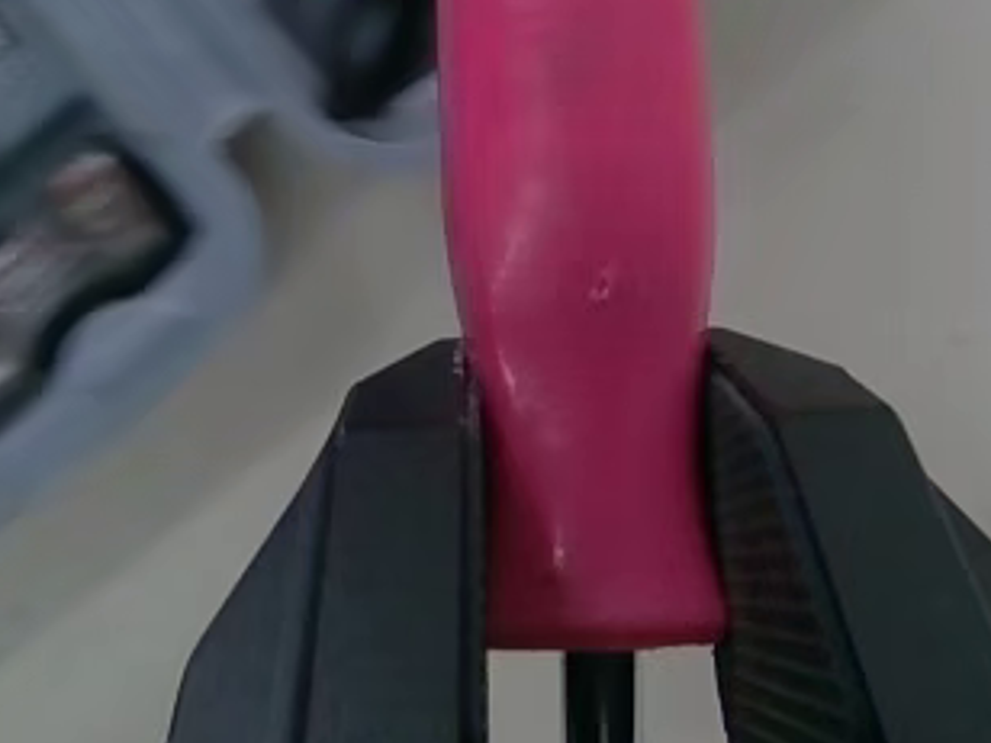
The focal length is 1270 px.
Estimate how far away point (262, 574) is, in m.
0.069
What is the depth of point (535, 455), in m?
0.086
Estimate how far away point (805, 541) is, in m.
0.068
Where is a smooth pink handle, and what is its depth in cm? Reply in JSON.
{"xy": [571, 59], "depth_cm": 9.2}
